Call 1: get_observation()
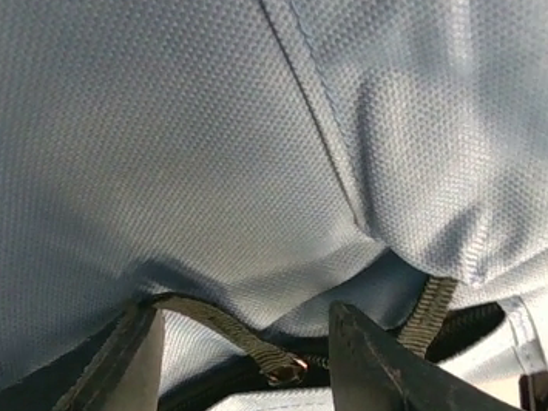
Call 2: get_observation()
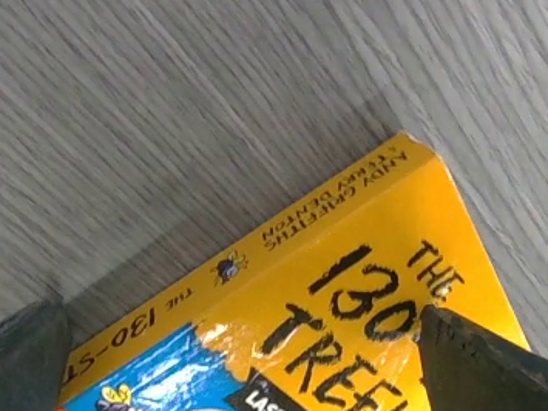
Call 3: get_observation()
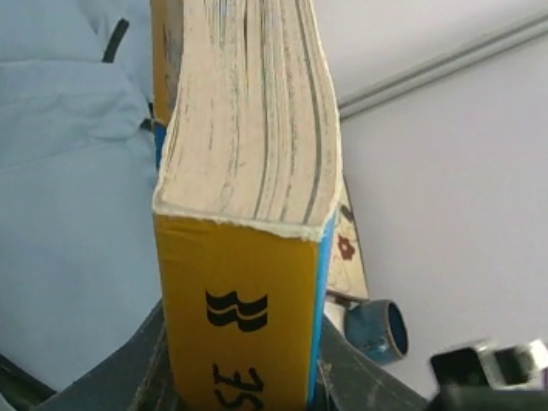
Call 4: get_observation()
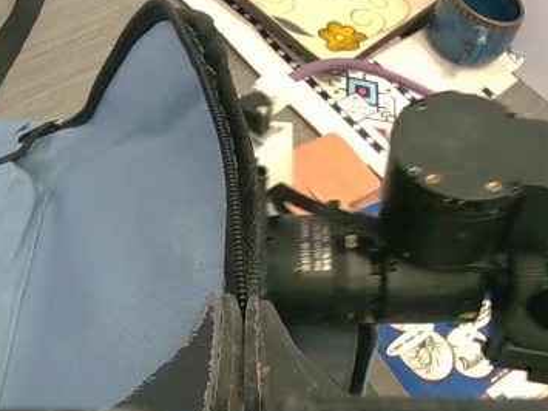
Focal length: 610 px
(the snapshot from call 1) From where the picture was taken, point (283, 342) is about 16.6 cm away.
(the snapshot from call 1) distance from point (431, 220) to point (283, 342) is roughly 5.8 cm
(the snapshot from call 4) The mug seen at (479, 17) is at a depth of 60.2 cm.
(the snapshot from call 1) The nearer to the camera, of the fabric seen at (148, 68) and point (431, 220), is the fabric seen at (148, 68).
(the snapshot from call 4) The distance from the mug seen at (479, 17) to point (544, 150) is 41.6 cm.
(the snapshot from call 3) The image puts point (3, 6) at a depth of 37.4 cm.
